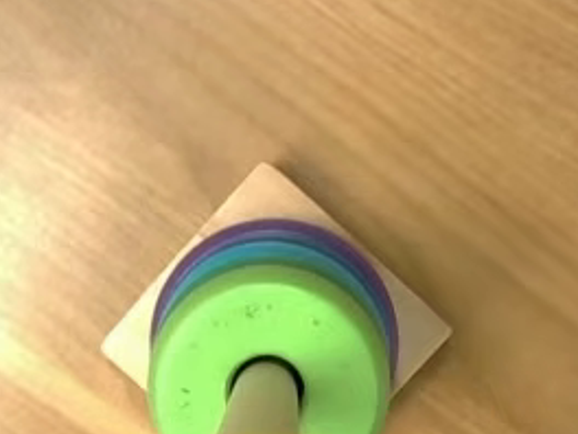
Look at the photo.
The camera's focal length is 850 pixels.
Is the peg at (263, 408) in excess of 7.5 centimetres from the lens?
yes

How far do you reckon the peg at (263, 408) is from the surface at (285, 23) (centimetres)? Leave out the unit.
18.5

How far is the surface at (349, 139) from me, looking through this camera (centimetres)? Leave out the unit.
29.9

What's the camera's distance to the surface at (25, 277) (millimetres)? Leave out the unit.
299

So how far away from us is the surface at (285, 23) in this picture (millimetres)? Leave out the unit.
300

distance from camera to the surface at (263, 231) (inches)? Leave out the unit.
9.9

